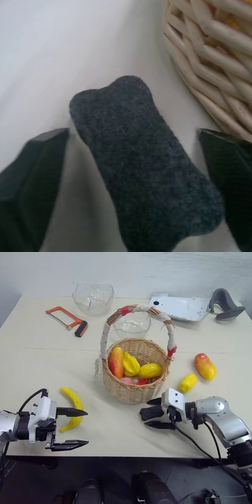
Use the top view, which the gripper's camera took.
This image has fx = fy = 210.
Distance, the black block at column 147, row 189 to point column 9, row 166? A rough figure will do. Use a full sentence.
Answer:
Taking depth into account, the black block at column 147, row 189 and point column 9, row 166 are 4 cm apart.
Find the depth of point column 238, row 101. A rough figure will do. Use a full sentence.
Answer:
From the lens, point column 238, row 101 is about 9 cm away.
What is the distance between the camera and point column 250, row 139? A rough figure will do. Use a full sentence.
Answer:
Point column 250, row 139 has a depth from the camera of 9 cm.
